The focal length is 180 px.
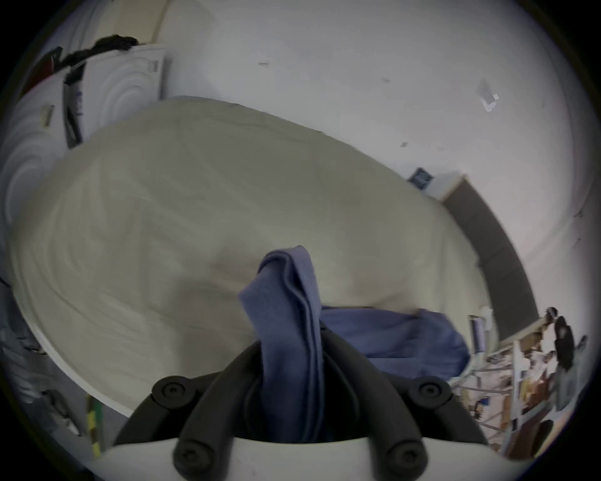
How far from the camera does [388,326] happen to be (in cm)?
30.1

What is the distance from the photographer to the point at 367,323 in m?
0.291

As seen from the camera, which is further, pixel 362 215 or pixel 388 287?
pixel 362 215

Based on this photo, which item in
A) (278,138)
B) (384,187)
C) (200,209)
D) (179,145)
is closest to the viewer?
(200,209)

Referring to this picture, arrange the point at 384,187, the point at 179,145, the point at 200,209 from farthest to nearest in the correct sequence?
the point at 384,187
the point at 179,145
the point at 200,209

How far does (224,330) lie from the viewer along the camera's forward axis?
0.205m

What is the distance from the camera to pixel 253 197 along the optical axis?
1.225ft

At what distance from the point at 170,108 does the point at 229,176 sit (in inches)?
28.86

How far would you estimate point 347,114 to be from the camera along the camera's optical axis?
2.800ft

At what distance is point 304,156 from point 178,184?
1.503 ft

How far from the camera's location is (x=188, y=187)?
0.320 metres

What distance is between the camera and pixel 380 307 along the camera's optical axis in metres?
0.325

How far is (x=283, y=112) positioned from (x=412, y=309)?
43.95 inches

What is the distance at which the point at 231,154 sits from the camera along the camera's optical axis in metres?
0.450

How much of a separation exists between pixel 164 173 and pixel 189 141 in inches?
7.65

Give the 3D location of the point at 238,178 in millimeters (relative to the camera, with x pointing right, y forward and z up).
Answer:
(-149, 394, 150)

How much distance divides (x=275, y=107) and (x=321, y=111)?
0.267m

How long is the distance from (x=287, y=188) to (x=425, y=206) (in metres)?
0.949

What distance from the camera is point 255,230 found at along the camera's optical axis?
0.322 meters

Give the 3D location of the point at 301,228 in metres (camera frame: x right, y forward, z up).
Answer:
(0.001, 0.372, 0.027)

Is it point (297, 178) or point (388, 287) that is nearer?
point (388, 287)

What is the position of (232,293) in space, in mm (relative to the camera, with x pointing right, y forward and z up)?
(-99, 239, -76)

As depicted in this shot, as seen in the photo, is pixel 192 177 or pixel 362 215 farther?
pixel 362 215
